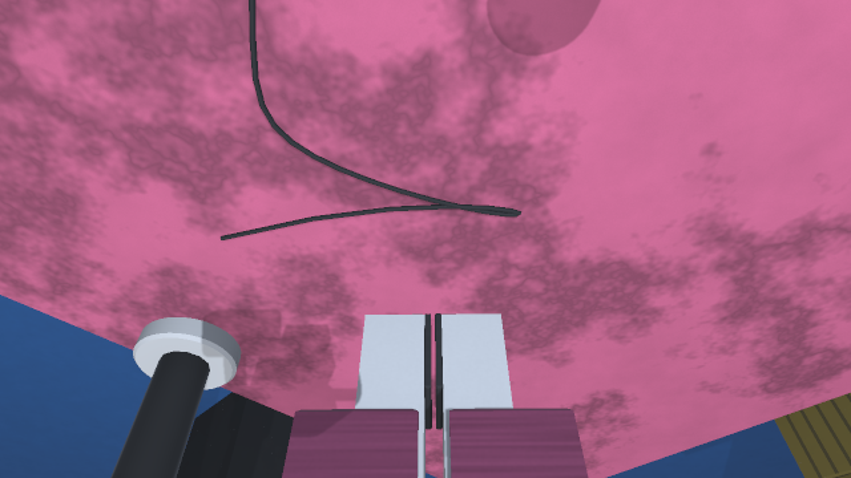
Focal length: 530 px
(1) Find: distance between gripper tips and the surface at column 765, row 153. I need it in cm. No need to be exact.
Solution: About 33 cm
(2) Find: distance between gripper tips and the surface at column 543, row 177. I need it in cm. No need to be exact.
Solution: About 26 cm
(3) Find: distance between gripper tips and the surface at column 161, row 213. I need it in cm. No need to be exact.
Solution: About 32 cm
